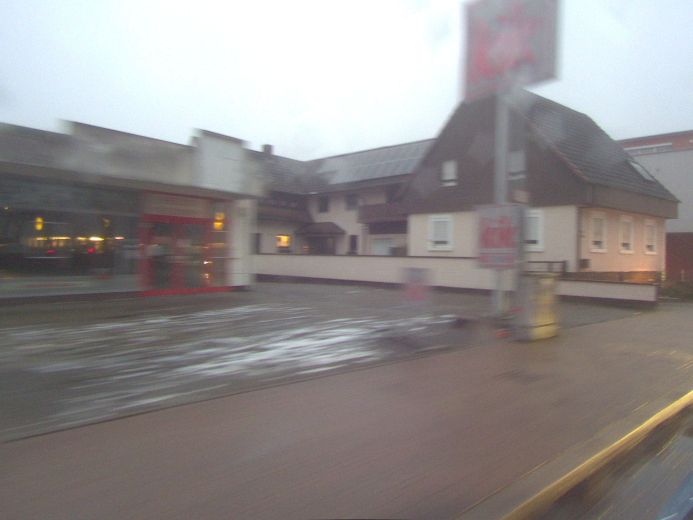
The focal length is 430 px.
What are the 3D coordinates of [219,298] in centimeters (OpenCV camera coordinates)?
(-377, 111, 1298)

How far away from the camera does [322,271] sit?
20634 mm

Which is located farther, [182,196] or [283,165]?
[283,165]

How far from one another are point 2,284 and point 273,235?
1982 centimetres

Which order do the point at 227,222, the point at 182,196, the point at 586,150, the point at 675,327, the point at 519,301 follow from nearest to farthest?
1. the point at 519,301
2. the point at 675,327
3. the point at 182,196
4. the point at 227,222
5. the point at 586,150

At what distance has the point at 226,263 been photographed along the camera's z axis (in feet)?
48.7

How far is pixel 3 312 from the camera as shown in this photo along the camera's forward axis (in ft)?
31.1

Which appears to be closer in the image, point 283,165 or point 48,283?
point 48,283

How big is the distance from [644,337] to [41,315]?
11.9 m

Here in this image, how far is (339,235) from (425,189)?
34.5ft

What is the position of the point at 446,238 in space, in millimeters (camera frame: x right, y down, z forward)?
(4679, -994, 19878)

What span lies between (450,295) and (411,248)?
737 cm

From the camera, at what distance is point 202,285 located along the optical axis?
46.1ft

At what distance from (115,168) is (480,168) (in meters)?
14.1

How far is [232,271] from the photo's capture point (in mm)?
14875

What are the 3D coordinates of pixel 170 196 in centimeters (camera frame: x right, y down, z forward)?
(-530, -184, 1321)

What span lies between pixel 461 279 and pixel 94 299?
1163 cm

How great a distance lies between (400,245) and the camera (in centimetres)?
2201

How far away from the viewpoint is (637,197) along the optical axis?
692 inches

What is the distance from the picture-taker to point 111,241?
77.6ft

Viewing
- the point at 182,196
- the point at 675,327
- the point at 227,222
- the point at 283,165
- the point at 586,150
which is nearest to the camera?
the point at 675,327

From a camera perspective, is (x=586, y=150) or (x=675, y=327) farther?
(x=586, y=150)

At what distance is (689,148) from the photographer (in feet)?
86.7
